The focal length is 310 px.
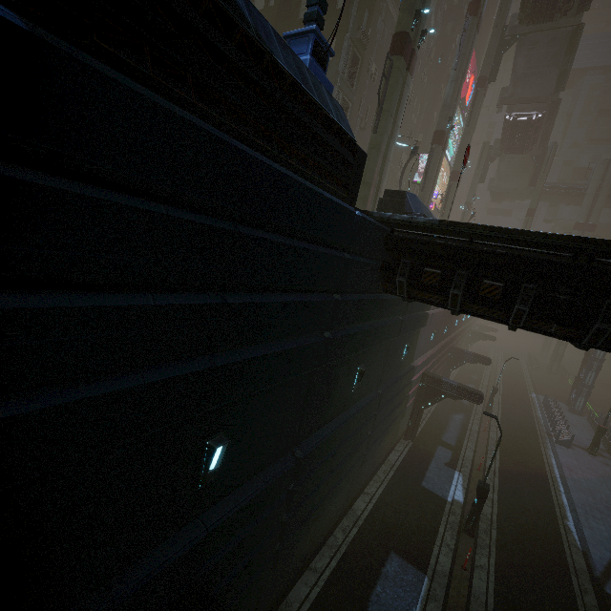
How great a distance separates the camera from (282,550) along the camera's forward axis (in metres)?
8.25

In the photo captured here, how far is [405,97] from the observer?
16.7 meters

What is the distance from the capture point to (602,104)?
48562 millimetres

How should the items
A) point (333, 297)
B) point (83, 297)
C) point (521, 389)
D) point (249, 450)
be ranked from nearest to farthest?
1. point (83, 297)
2. point (249, 450)
3. point (333, 297)
4. point (521, 389)

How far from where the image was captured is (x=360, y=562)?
11.5 m

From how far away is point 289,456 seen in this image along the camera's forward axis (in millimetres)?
7465

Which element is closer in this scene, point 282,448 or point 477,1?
point 282,448

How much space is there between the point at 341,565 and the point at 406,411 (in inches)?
376

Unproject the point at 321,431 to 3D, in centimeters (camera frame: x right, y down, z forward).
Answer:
(46, 364, 885)

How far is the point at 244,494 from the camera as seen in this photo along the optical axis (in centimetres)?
609

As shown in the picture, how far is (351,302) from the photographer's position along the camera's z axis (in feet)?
24.6

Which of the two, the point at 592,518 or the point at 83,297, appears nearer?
the point at 83,297

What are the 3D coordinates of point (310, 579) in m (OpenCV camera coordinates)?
(0.18, 9.45, 10.52)

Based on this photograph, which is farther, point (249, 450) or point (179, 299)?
point (249, 450)

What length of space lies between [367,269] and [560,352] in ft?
190

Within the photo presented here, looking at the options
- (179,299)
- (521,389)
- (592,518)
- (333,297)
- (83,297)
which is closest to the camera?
(83,297)

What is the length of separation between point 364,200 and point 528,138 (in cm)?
3360

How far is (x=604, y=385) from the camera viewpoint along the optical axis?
52.7 metres

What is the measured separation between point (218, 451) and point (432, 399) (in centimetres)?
1808

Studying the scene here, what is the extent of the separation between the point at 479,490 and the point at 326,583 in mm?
7760

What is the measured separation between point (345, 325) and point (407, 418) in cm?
1681

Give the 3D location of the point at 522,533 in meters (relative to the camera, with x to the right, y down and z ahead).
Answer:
(10.48, 10.99, 14.74)

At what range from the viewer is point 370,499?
1473 centimetres
